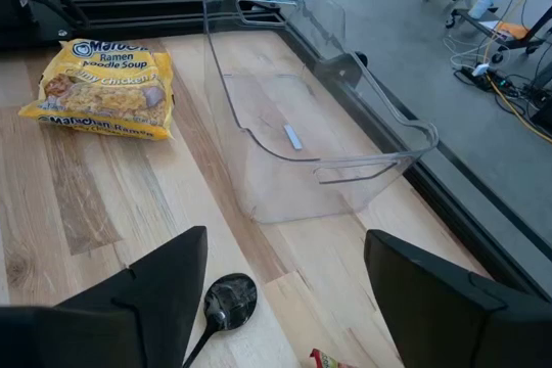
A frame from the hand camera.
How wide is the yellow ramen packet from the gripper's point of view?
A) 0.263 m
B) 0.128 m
B
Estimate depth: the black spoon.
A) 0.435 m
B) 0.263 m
B
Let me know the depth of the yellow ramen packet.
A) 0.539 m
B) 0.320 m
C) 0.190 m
B
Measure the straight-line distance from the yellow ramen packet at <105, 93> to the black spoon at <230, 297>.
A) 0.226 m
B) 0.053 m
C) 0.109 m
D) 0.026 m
A
